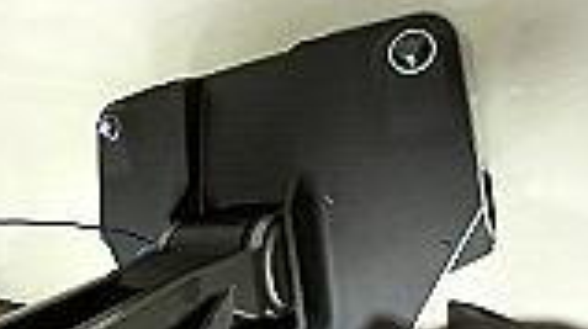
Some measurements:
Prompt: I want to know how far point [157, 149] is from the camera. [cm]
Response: 57.7 cm

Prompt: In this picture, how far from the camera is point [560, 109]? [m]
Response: 0.573 m

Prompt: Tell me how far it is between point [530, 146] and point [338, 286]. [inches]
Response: 17.1 in

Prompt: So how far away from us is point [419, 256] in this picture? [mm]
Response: 398 mm

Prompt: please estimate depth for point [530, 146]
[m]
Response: 0.590 m

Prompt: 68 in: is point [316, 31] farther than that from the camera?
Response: nope

